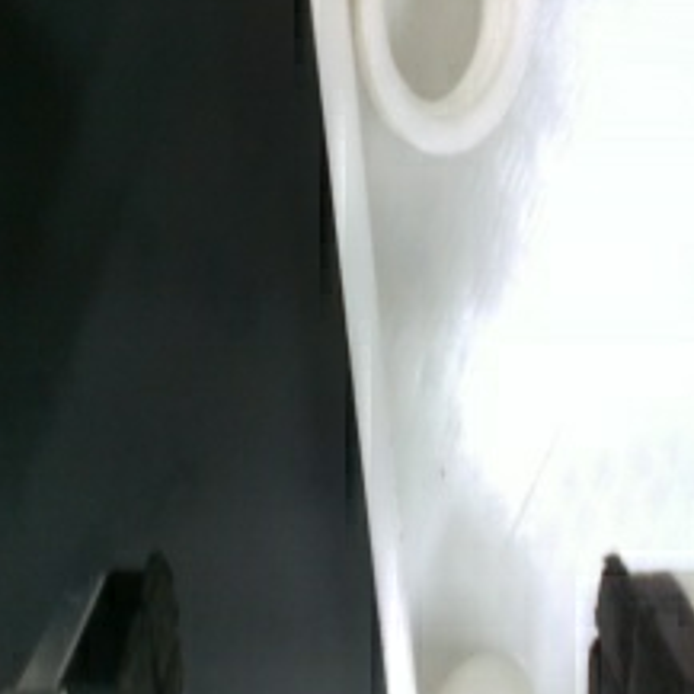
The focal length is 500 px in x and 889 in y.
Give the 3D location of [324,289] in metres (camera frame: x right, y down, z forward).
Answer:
(-0.006, -0.008, 0.131)

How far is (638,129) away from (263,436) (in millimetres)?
106

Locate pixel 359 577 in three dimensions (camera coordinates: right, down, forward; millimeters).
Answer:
(4, 37, 143)

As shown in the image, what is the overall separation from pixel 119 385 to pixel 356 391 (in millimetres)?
61

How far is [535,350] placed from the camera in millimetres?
134

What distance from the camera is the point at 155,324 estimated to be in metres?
0.130

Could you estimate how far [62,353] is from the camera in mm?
130

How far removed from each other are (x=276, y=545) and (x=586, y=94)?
104 mm

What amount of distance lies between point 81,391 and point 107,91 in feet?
0.143

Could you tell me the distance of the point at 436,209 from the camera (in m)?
0.128

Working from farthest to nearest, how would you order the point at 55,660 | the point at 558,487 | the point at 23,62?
the point at 558,487
the point at 23,62
the point at 55,660

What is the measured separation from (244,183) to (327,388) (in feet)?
0.120

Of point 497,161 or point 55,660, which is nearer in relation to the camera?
point 55,660

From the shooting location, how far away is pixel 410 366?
0.438 feet

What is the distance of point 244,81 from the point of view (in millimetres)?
122

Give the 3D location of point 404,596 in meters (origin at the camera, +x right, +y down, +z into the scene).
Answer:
(0.016, 0.040, 0.143)

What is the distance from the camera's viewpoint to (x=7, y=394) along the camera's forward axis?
0.131 metres

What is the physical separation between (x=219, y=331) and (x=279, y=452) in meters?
0.024

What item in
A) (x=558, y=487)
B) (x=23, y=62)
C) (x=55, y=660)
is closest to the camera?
(x=55, y=660)

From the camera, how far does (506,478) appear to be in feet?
0.457

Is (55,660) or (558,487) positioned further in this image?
(558,487)

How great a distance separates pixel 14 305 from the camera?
0.418 ft
